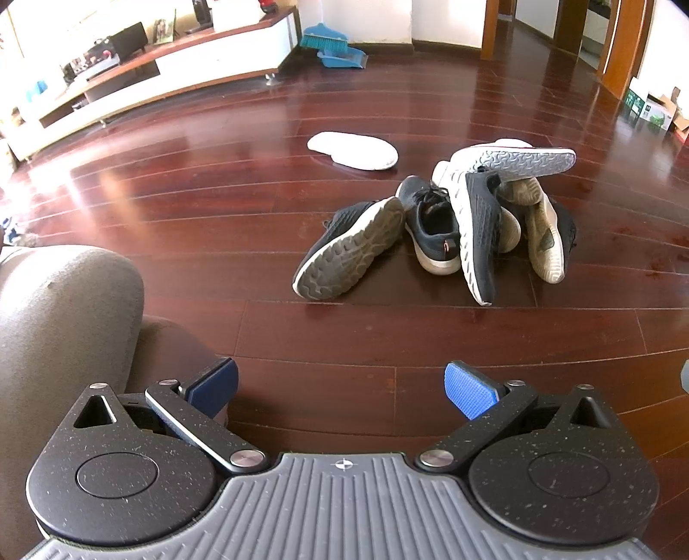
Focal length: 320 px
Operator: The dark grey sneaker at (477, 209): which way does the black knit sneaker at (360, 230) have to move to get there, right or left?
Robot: right
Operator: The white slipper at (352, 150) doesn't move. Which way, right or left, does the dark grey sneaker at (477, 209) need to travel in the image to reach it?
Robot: left
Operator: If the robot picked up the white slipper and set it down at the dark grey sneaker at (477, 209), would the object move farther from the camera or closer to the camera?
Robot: closer
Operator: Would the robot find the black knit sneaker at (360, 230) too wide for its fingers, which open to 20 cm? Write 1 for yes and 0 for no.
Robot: 0
